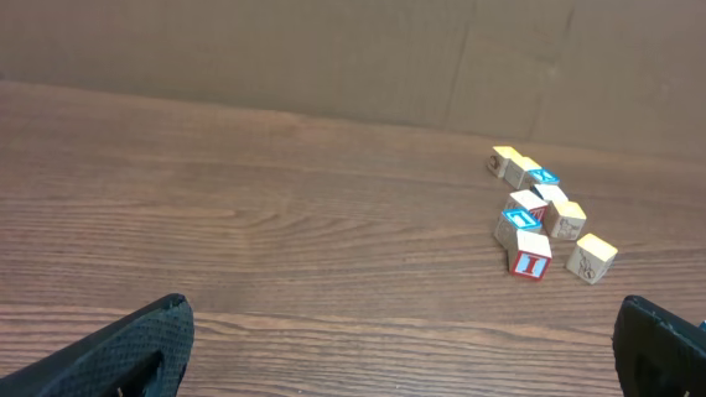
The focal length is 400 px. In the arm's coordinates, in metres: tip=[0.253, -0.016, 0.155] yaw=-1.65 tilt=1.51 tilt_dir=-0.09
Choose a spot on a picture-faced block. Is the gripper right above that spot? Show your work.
Picture-faced block: pixel (529, 256)
Spot straight below the gripper: below the picture
Gap right in the picture ≈ 0.143 m
Gap up in the picture ≈ 0.207 m
Picture right, in the arm's axes = (cos(yaw), sin(yaw)) = (cos(-1.65), sin(-1.65)) = (-0.079, -0.997)
Picture up, in the arm's axes = (-sin(yaw), cos(yaw)) = (0.997, -0.079)
Move = gap right × picture right + gap up × picture up = 0.143 × (-0.079, -0.997) + 0.207 × (0.997, -0.079) = (0.195, -0.159) m
New position = tip + move = (0.253, -0.016) + (0.195, -0.159) = (0.448, -0.175) m
Distance to move = √(0.195² + (-0.159)²) = 0.252 m
Lined up (within 0.02 m)? 0.252 ≥ 0.02, so no
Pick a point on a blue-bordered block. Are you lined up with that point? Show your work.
Blue-bordered block: pixel (543, 176)
Spot straight below the gripper: below the picture
Gap right in the picture ≈ 0.200 m
Gap up in the picture ≈ 0.354 m
Picture right, in the arm's axes = (cos(yaw), sin(yaw)) = (cos(-1.65), sin(-1.65)) = (-0.079, -0.997)
Picture up, in the arm's axes = (-sin(yaw), cos(yaw)) = (0.997, -0.079)
Move = gap right × picture right + gap up × picture up = 0.200 × (-0.079, -0.997) + 0.354 × (0.997, -0.079) = (0.337, -0.227) m
New position = tip + move = (0.253, -0.016) + (0.337, -0.227) = (0.590, -0.243) m
Distance to move = √(0.337² + (-0.227)²) = 0.406 m
Lined up (within 0.02 m)? 0.406 ≥ 0.02, so no
